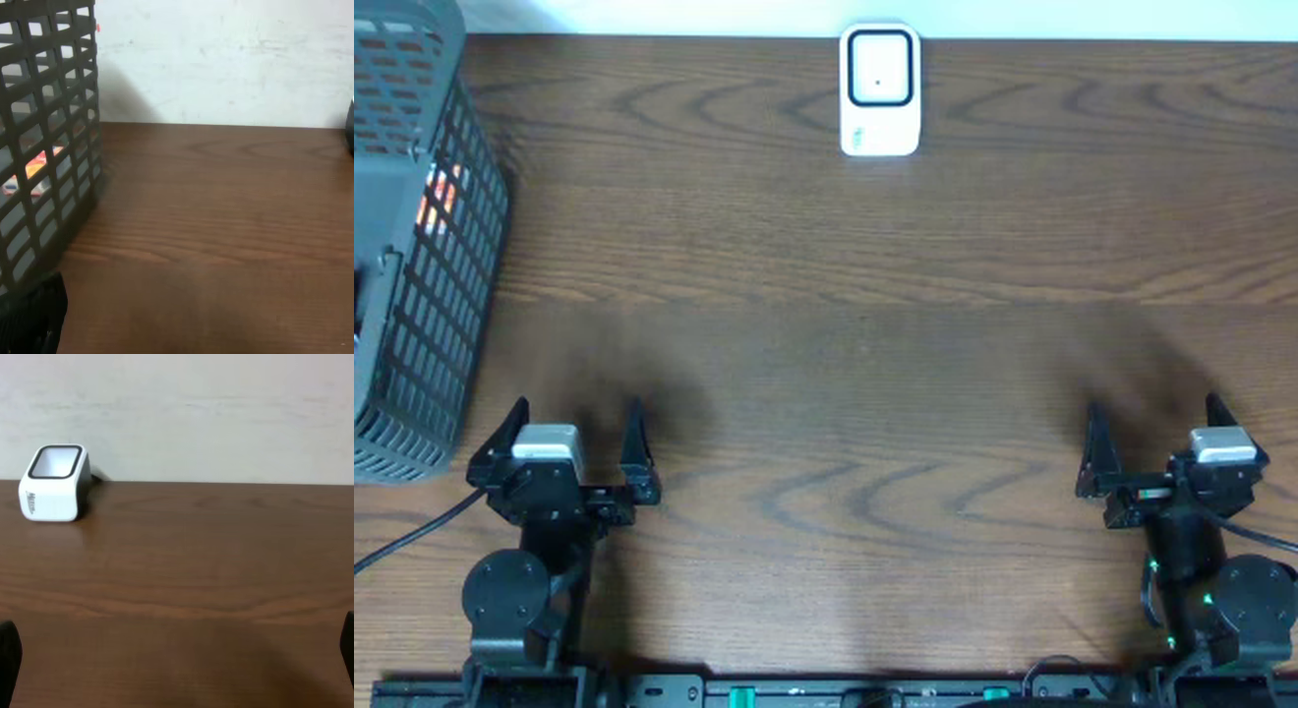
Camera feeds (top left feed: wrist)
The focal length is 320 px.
(1) Is it the case that pixel (335, 252) is closer to the camera than pixel (132, 46)? Return JSON.
Solution: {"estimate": true}
(2) Judge whether pixel (292, 62) lies more than 120 centimeters away from the camera. Return JSON.
Solution: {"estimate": false}
(3) between pixel (296, 293) and pixel (165, 85) which is further from camera
Return JSON.
Solution: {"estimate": "pixel (165, 85)"}
(4) Find the real distance, not the image one, between pixel (335, 252) and pixel (132, 46). Report lengths in cm. A rough figure will do. Return JSON.
Solution: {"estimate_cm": 46}
(5) Depth of pixel (140, 87) from the viewer? Report lengths in cm. A rough figure will do. Return JSON.
Solution: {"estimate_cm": 60}
(6) From the camera, how far is pixel (213, 137)? Report lengths in cm. A rough figure will do. Return JSON.
Solution: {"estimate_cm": 57}
